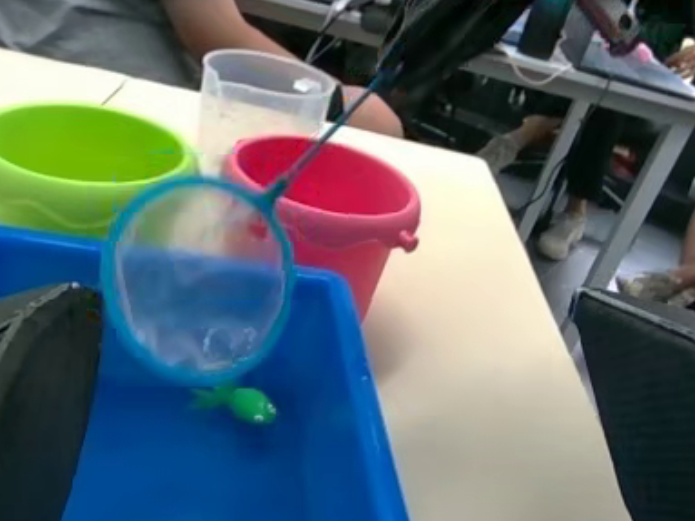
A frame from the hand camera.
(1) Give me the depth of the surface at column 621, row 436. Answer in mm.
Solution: 90
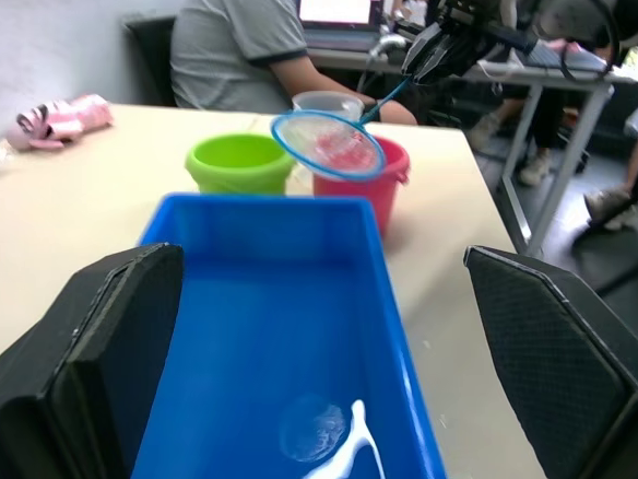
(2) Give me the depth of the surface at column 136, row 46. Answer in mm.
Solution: 977
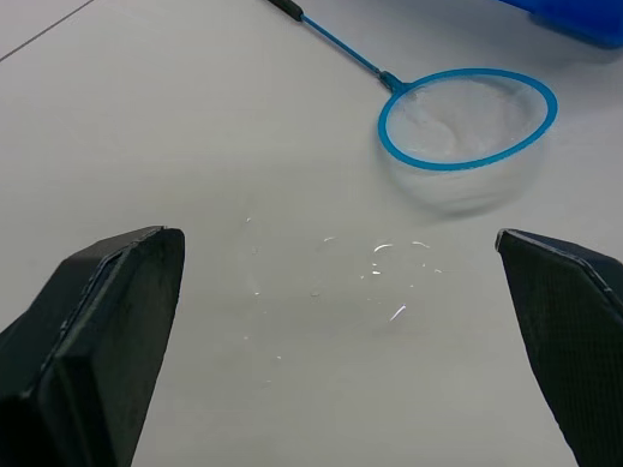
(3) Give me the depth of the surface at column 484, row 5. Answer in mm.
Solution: 266
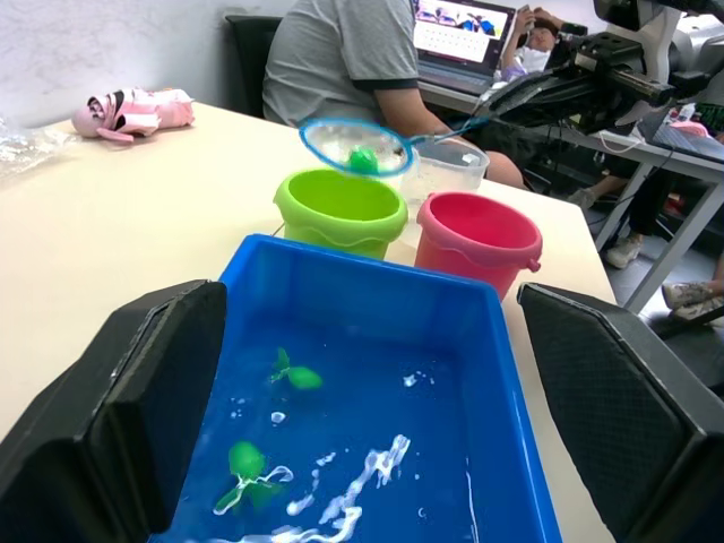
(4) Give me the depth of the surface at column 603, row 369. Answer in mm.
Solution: 70
